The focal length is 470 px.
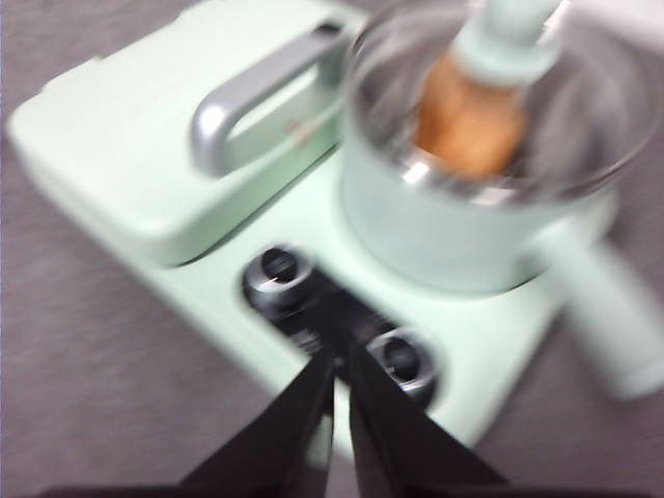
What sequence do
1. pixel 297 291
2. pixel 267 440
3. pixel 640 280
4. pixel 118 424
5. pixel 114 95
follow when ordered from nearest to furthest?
pixel 267 440, pixel 297 291, pixel 118 424, pixel 114 95, pixel 640 280

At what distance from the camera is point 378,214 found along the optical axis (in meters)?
0.253

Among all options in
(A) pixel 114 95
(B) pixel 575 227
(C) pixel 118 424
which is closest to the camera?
(B) pixel 575 227

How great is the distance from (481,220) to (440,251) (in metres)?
0.033

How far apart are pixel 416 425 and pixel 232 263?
21.8 cm

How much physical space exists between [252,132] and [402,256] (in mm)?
122

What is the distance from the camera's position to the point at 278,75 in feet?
0.907

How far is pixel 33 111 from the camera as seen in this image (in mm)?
307

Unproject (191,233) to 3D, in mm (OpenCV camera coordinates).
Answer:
(-85, -8, 269)

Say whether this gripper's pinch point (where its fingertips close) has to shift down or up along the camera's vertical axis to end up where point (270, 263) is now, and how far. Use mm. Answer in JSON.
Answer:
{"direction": "up", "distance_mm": 21}

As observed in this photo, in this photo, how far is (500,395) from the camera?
244 mm

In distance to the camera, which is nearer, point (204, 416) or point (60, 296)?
point (204, 416)

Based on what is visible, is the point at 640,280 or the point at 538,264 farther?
the point at 640,280

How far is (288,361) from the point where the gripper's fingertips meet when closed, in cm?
13.2

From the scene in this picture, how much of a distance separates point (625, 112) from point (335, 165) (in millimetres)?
176

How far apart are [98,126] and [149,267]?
10.0cm

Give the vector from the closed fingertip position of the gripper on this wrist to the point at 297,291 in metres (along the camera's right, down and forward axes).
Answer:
(-0.025, -0.005, 0.135)

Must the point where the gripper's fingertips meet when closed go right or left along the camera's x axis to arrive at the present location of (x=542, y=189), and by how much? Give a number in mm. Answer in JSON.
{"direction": "right", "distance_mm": 87}

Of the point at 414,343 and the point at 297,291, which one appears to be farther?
the point at 297,291

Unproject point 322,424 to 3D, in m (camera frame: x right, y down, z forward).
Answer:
(-0.004, 0.035, 0.093)

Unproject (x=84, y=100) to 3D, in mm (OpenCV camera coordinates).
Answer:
(-172, -99, 316)

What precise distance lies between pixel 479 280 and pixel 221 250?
0.506 ft

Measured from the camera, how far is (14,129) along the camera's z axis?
30.1 centimetres

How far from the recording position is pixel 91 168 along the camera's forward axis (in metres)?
0.281

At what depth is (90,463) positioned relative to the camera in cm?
26.6

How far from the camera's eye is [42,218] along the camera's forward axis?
0.369m

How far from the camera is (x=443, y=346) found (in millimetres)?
258
